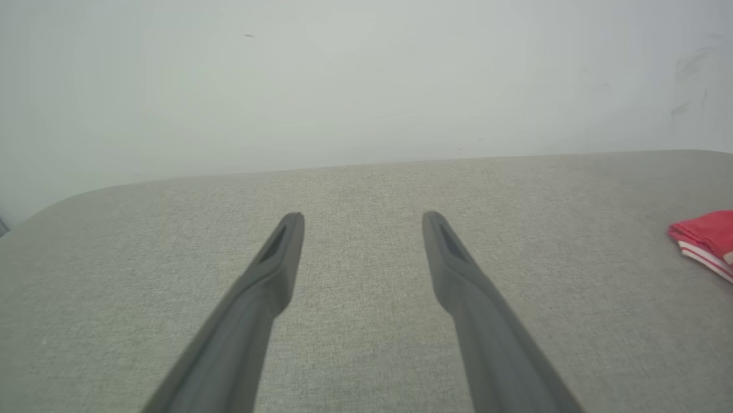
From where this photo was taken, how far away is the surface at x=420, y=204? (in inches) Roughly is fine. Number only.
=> 13
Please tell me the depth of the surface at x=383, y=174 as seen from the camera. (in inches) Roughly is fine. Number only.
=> 16
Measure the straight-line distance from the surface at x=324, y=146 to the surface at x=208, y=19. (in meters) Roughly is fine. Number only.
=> 0.27
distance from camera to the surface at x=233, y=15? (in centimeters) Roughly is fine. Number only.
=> 46
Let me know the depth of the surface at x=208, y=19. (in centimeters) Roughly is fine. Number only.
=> 46
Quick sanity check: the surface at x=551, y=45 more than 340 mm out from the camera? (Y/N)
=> Y
